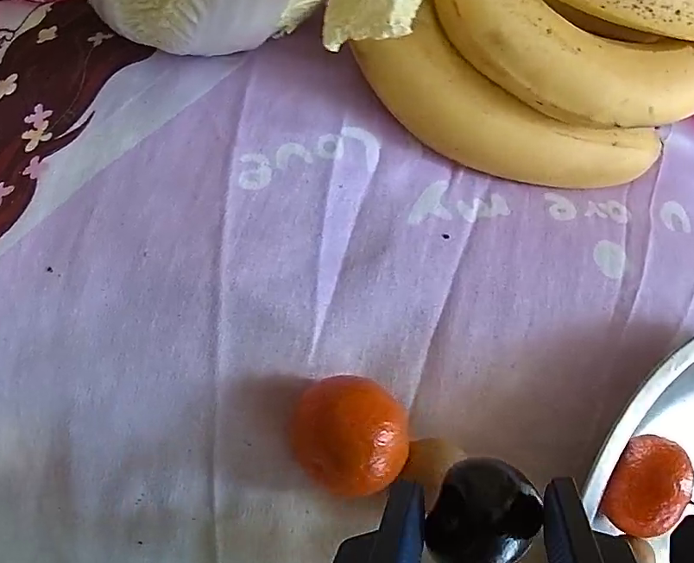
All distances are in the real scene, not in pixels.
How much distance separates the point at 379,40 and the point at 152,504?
17.2 cm

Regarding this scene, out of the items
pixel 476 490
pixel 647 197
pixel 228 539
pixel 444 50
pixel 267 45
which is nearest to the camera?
pixel 476 490

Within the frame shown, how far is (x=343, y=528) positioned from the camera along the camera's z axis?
0.16 meters

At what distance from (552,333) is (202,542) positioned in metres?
0.15

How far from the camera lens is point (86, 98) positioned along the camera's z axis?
18.6cm

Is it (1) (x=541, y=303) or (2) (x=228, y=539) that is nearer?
(2) (x=228, y=539)

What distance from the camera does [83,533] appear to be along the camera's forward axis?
0.14 meters

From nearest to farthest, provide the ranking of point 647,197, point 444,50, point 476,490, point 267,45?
point 476,490
point 444,50
point 267,45
point 647,197

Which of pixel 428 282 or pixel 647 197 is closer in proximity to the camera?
pixel 428 282

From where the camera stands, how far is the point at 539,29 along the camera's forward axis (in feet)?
0.53

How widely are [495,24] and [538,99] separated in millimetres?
35

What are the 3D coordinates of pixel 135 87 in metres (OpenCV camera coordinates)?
(-0.088, -0.078, 0.191)

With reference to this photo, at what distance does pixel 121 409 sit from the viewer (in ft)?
0.52

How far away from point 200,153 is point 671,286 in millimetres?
209

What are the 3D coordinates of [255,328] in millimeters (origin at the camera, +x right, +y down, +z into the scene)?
(-31, 15, 174)

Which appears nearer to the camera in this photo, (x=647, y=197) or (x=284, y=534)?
(x=284, y=534)

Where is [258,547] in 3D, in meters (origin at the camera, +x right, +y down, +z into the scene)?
(-0.032, 0.083, 0.153)

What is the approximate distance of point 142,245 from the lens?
173 mm

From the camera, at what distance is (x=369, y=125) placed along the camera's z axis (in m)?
0.20

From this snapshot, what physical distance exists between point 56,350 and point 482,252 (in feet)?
0.52

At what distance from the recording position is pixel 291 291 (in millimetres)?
179

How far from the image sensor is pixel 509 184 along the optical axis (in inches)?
8.54

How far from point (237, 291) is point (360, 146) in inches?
2.88
